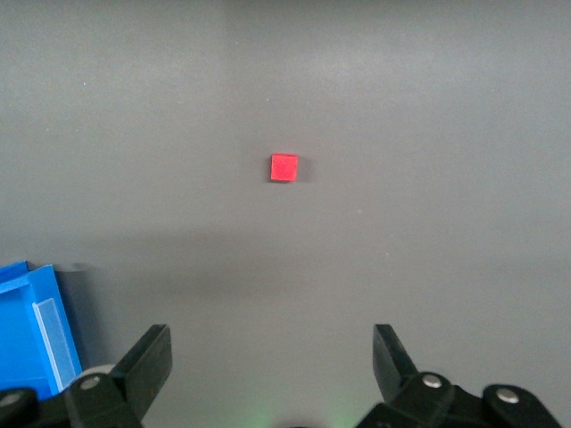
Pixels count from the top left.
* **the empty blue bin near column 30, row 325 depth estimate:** 56.9 centimetres
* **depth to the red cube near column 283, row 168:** 51.8 centimetres
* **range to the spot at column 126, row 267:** 57.7 centimetres
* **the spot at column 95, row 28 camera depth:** 48.6 centimetres
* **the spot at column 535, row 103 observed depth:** 51.2 centimetres
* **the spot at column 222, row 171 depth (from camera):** 53.7 centimetres
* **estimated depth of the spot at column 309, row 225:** 55.9 centimetres
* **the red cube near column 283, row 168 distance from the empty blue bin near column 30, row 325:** 49.3 centimetres
